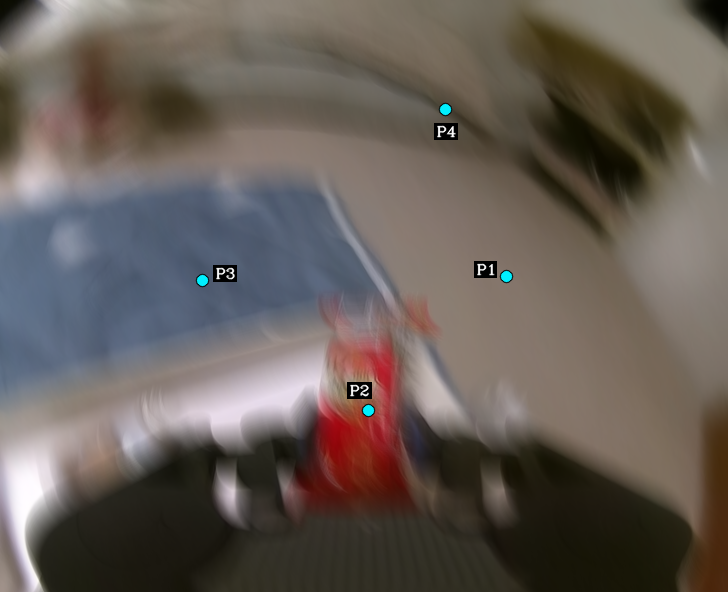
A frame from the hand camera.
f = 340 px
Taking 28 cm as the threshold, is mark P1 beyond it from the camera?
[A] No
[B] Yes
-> B
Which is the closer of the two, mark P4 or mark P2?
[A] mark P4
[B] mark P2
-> B
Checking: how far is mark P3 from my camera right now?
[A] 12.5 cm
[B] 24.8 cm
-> B
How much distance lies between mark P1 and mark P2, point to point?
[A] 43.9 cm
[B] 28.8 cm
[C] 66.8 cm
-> A
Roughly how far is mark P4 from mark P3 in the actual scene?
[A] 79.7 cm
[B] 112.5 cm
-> A
